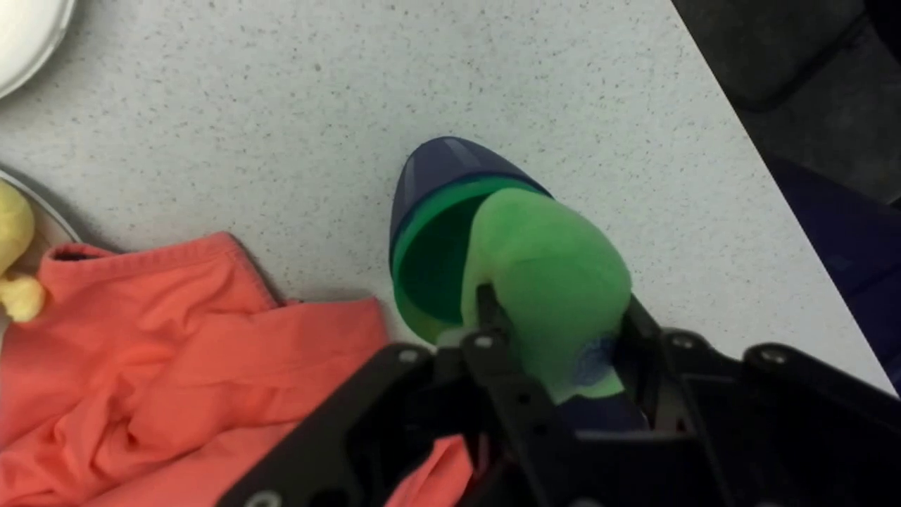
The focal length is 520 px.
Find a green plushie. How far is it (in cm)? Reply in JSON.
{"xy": [549, 263], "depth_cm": 15.1}
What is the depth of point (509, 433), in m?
0.09
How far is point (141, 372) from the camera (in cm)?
26.9
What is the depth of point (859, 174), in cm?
148.1
